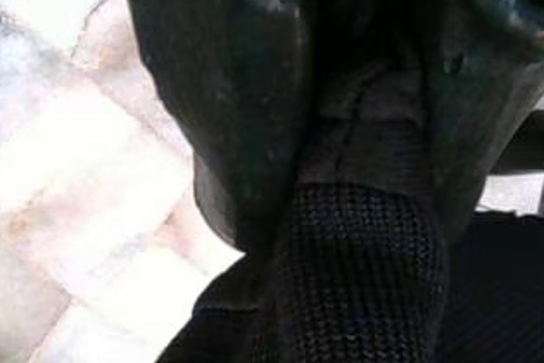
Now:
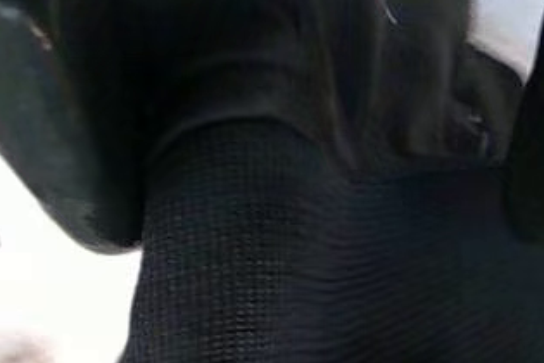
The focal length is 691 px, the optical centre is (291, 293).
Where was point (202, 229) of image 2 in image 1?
moved
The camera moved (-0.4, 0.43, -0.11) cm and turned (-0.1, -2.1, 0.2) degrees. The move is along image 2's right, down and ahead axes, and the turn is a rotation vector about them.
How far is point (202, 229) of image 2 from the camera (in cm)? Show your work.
In image 1: it moved, so can't triangulate
Depth by eye ≈ 8.5 cm
